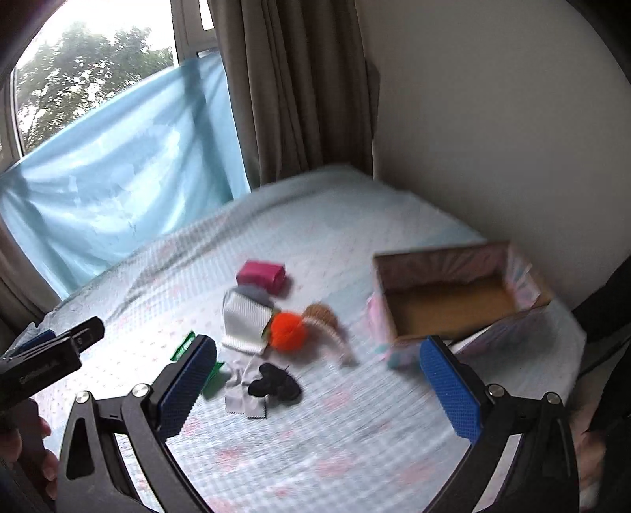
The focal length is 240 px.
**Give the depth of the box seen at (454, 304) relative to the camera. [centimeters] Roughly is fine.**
40 centimeters

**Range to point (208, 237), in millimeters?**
668 millimeters

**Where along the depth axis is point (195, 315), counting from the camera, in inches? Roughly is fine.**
19 inches

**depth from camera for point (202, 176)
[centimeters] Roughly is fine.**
92 centimeters

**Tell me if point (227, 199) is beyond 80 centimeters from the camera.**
yes

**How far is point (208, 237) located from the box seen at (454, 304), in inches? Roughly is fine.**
26 inches

